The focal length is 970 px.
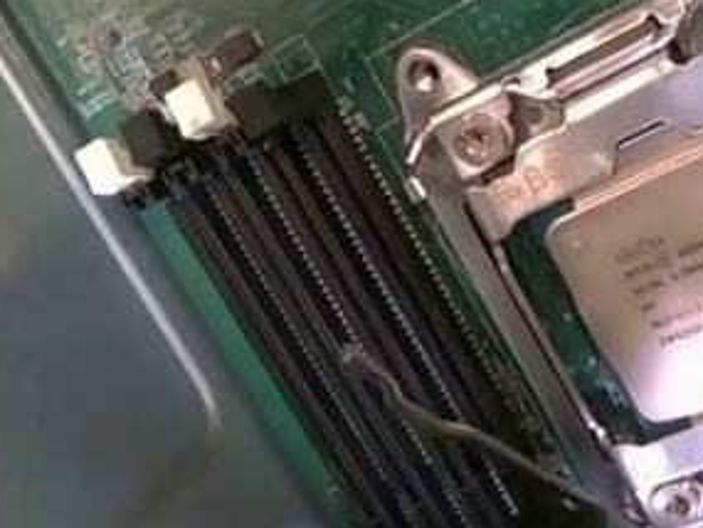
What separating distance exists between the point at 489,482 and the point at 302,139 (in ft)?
0.228

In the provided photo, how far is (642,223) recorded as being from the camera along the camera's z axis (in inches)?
5.55

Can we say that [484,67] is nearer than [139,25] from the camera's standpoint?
Yes

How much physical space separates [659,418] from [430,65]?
0.067 metres

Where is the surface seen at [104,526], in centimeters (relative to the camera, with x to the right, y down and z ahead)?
(-3.7, 4.0, 15.5)

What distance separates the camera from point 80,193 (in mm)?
178

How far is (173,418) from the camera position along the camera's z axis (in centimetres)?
17.5

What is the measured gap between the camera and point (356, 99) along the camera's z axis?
160mm

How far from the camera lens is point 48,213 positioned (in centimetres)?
17.2

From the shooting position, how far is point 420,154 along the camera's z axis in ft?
0.501

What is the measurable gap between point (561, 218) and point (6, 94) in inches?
3.84

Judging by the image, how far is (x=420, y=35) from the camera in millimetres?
152

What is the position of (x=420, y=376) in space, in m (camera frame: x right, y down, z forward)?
(0.012, 0.020, 0.170)

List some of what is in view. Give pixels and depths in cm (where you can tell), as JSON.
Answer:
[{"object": "cpu cover", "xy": [679, 107], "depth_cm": 13.3}, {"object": "short bent lever wire", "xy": [457, 430]}]

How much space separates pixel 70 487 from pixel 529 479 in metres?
0.076

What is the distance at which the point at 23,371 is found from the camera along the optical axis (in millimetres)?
155

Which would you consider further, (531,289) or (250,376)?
(250,376)
